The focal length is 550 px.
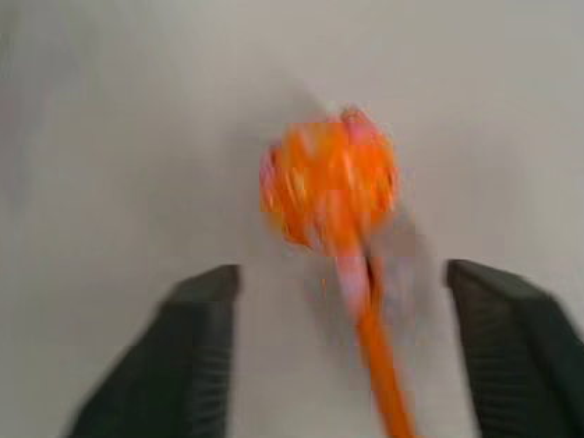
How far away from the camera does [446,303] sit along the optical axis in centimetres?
10.7

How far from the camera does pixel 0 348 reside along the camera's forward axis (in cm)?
12.6

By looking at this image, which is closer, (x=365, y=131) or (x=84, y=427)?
(x=84, y=427)

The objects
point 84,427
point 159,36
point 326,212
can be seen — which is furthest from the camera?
point 159,36

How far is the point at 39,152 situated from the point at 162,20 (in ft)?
0.14

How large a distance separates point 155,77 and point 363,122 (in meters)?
0.06

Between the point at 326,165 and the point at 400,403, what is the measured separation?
0.04m

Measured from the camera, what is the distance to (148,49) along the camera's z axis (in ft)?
0.45

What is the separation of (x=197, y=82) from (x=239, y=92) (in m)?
0.01

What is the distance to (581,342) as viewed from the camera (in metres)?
0.07

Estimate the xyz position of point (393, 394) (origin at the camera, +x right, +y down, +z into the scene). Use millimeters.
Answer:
(17, 29, 91)

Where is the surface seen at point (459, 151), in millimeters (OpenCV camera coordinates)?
(36, -15, 117)

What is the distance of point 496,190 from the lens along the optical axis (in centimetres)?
11.4

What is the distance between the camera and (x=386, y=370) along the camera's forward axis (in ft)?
0.31

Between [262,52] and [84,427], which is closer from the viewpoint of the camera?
[84,427]

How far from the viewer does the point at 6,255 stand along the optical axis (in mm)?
131

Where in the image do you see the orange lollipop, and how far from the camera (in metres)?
[332, 187], 0.100 metres

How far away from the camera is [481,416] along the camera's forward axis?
0.08 meters
